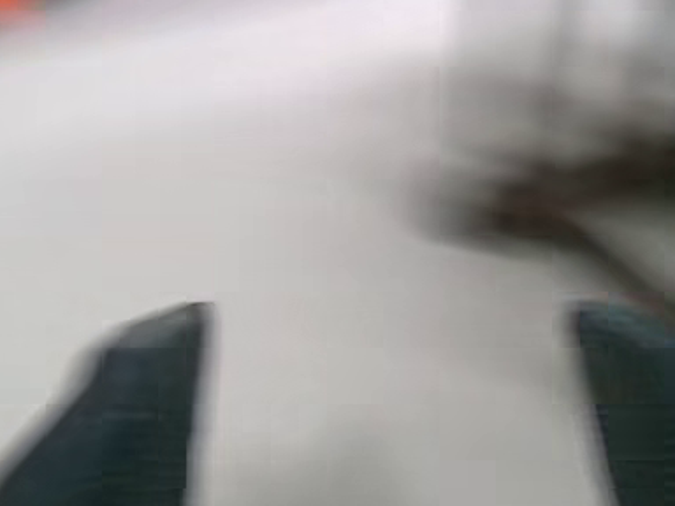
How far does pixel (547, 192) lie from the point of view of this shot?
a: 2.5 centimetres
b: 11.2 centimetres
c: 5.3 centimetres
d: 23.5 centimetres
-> d
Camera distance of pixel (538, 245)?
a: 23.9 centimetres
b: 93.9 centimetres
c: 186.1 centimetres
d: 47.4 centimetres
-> a
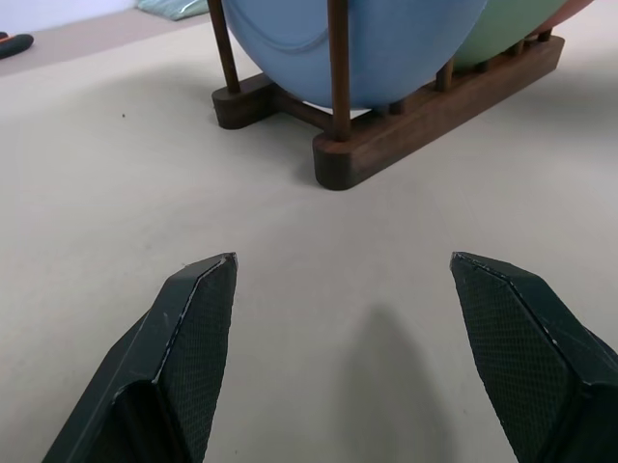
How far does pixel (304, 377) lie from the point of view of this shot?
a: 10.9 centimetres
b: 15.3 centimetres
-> a
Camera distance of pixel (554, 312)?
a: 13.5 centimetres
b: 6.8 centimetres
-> b
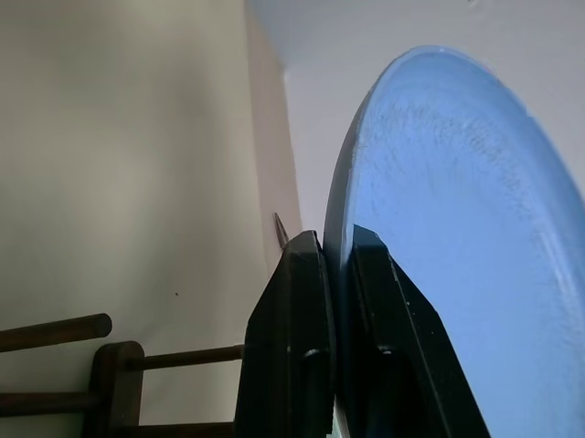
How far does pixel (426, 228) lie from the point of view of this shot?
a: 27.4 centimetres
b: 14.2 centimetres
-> b
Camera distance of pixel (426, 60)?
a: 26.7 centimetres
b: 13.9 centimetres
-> b
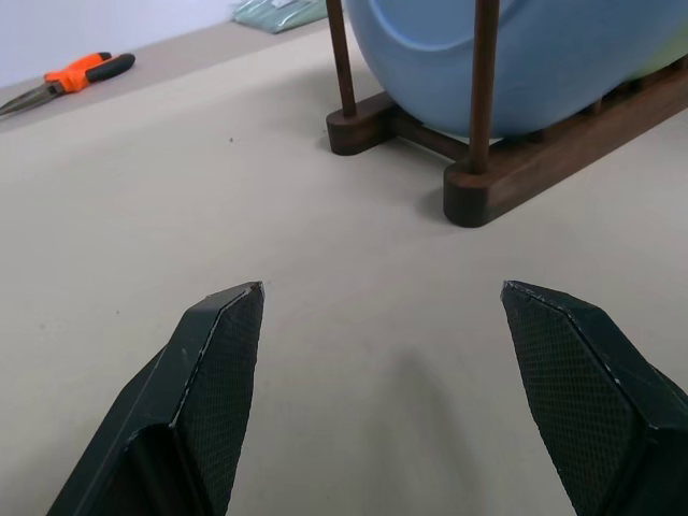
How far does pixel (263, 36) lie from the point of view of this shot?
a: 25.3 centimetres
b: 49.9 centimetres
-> b
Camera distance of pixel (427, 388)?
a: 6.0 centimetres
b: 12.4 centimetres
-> b
